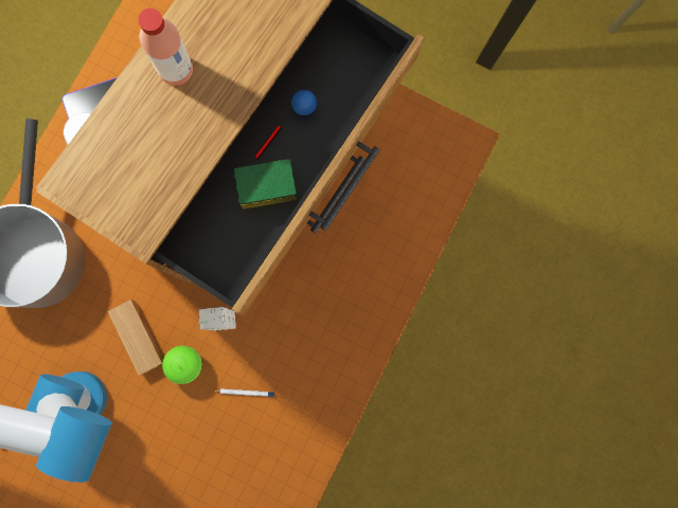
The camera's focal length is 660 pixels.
i need the depth for the ball at pixel (304,103)
A rough figure will do. Answer: I'd say 103 centimeters.
Which is nearer to us in this shot, the sponge at pixel (265,183) or the bottle at pixel (164,48)? Answer: The bottle, by the look of it.
Depth check: which is nearer the camera, the block at pixel (136,337) or pixel (361,23)? Answer: Pixel (361,23) sits closer.
How far away does pixel (182,374) sit from the point where this was shot? A rough figure will do. Answer: I'd estimate 131 centimeters.
From this vantage point, how far off is pixel (34,421)? A rough figure will do. Answer: It's 101 centimeters away.
